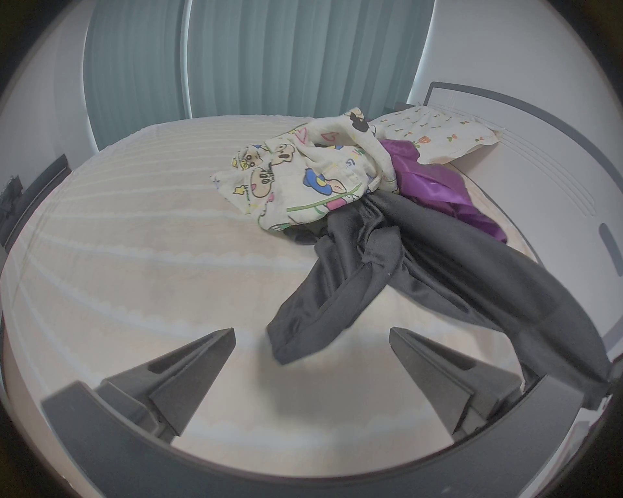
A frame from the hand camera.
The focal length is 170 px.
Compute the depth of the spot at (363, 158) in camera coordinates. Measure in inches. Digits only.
6.8
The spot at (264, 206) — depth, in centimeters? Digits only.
19.4
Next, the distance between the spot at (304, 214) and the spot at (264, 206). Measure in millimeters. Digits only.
58
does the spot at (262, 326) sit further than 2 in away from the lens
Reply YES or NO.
YES.
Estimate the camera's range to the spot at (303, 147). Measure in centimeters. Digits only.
18.6
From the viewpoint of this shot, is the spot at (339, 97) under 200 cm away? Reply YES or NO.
YES.
